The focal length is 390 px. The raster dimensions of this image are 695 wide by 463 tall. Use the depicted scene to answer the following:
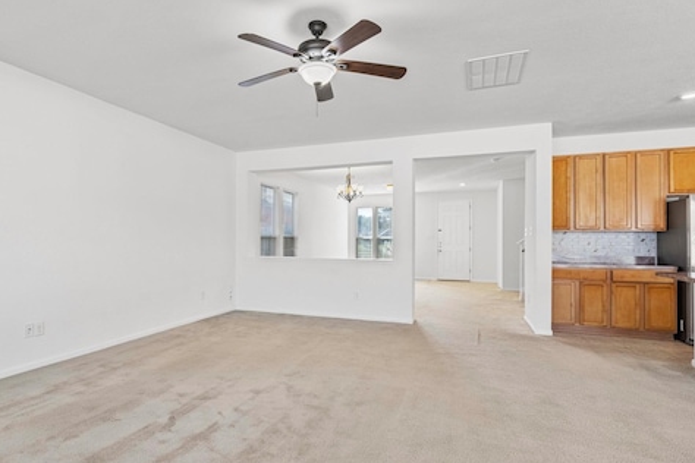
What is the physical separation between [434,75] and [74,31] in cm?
285

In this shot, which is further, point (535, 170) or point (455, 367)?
point (535, 170)

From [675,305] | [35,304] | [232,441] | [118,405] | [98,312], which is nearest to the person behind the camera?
[232,441]

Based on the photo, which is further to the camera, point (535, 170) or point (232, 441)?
point (535, 170)

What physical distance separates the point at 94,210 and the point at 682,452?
493 centimetres

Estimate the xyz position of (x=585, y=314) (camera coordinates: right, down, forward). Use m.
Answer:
(2.94, 1.06, 5.23)

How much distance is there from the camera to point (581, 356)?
13.7 ft

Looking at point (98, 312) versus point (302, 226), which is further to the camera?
point (302, 226)

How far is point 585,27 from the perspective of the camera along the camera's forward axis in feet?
9.48

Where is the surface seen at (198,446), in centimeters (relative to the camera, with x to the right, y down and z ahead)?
(-85, 122, 207)

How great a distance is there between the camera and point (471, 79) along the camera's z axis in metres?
3.68

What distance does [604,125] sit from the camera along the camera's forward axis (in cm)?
518

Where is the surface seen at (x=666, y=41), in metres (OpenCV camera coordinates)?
(2.26, -1.36, 3.16)

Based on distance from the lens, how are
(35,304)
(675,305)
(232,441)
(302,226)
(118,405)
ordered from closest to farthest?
(232,441)
(118,405)
(35,304)
(675,305)
(302,226)

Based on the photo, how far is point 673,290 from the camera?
5015mm

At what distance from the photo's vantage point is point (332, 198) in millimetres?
10996

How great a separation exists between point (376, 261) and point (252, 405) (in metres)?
3.39

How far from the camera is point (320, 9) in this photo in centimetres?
251

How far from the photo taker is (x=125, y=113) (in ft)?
13.9

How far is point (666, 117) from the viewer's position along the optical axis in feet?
16.3

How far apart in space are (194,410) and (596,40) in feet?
12.6

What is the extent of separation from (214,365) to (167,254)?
6.57ft

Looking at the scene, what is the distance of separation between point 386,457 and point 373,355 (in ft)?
6.15
